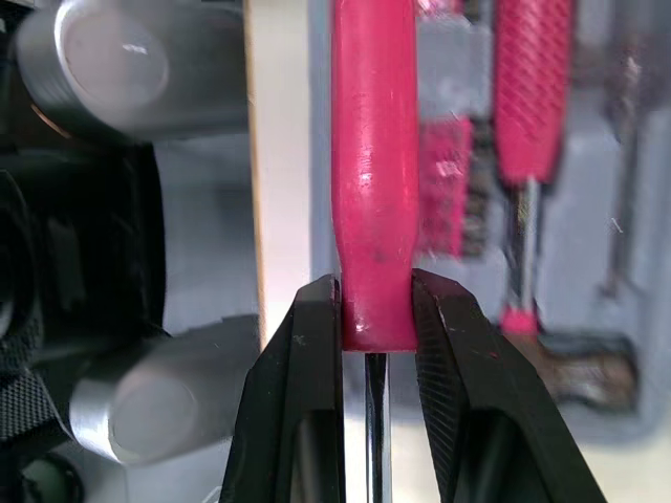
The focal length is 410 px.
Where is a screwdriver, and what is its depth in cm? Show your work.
Position in the image: (376, 157)
Edge pixels: (339, 251), (412, 251)
Size in pixels = 412 - 339 = 73 px
Actual size ≈ 1.6 cm
Distance from the camera = focal length × actual size / size in pixels = 410 × 1.6 / 73 = 9.0 cm
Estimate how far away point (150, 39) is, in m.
0.25
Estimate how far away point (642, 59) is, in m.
0.12
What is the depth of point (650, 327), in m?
0.13
